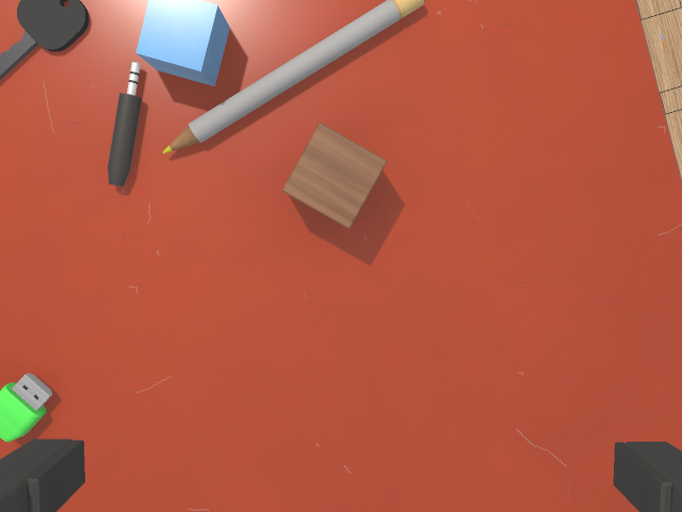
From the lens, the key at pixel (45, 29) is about 236 millimeters away.
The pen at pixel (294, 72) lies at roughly 234 millimeters from the camera.
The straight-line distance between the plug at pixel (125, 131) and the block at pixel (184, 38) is 47 millimeters.
